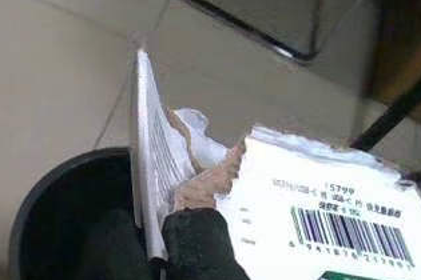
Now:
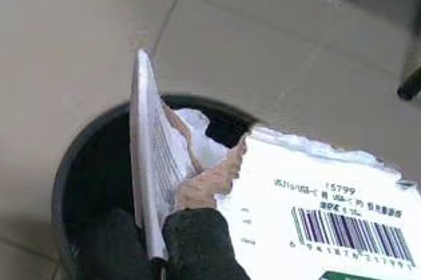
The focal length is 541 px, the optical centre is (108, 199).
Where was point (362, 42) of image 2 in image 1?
[314, 105]
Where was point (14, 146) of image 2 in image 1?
out of view
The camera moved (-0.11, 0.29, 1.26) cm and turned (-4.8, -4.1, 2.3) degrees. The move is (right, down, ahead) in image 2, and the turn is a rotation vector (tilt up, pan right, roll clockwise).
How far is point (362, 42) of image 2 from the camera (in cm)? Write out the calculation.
In image 1: (314, 105)
Lens distortion: small
Corrected for the turn = (314, 105) rotated by (4.8, 4.1, -2.3) degrees = (359, 44)
Parallax in x = 359 - 362 = -3 px, too small to triangulate
Depth: about 93.1 cm
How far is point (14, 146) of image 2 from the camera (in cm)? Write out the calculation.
In image 1: out of view, so can't triangulate
Depth: about 73.9 cm
